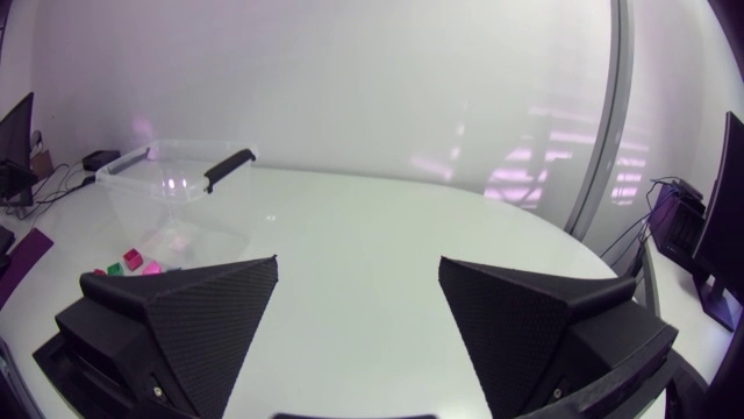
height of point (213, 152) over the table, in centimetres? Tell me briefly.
It's 16.1 cm up.
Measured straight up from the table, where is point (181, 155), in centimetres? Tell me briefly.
Its height is 15.0 cm.
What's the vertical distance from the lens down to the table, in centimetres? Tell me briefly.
It's 30.4 cm up.
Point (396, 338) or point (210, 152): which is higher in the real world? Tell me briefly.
Point (210, 152) is higher.
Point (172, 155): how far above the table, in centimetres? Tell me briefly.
Its height is 14.9 cm.
